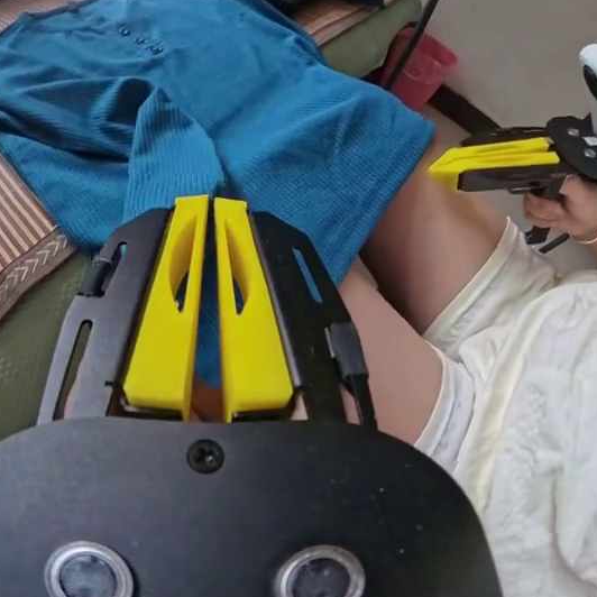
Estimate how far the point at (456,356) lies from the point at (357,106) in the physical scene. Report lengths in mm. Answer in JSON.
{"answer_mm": 322}
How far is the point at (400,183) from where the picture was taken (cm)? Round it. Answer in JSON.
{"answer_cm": 32}
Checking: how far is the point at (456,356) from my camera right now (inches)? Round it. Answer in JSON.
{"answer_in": 15}
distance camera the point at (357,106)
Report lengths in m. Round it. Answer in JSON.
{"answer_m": 0.32}
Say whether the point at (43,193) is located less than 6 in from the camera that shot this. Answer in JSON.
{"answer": false}
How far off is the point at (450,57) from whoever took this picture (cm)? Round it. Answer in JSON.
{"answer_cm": 119}
